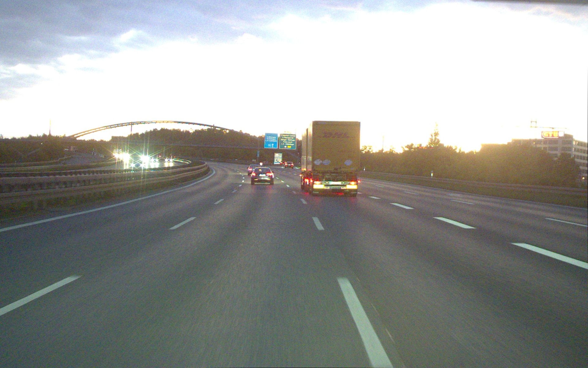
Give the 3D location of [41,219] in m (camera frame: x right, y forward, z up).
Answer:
(-7.11, 29.80, -1.10)

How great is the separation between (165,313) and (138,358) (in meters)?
2.55

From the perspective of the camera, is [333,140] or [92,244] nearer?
[92,244]

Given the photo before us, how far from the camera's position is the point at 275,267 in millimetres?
16362

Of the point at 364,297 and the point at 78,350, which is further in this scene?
the point at 364,297

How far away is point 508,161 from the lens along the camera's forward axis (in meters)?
76.7

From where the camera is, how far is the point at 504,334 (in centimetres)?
964

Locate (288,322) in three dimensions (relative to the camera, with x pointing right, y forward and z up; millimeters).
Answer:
(-34, 10382, -1399)

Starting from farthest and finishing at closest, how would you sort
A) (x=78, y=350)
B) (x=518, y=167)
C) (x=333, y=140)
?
(x=518, y=167)
(x=333, y=140)
(x=78, y=350)

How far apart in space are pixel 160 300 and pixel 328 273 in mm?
3801

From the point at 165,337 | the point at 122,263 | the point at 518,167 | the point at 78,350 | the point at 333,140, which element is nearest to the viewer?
the point at 78,350

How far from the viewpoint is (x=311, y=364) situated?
8213 mm

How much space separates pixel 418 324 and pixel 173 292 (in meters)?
3.80

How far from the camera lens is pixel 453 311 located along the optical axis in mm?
11213

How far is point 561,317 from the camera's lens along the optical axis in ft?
35.8

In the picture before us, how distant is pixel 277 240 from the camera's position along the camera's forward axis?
2211 cm

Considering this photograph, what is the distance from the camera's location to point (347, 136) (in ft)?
178

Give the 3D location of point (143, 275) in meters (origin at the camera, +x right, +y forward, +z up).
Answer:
(-2.12, 14.92, -1.34)

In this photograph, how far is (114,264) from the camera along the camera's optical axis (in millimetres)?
16628

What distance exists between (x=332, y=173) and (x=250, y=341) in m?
45.3

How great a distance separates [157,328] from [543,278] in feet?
22.1

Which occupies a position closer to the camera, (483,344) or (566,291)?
(483,344)

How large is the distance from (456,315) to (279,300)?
7.39ft
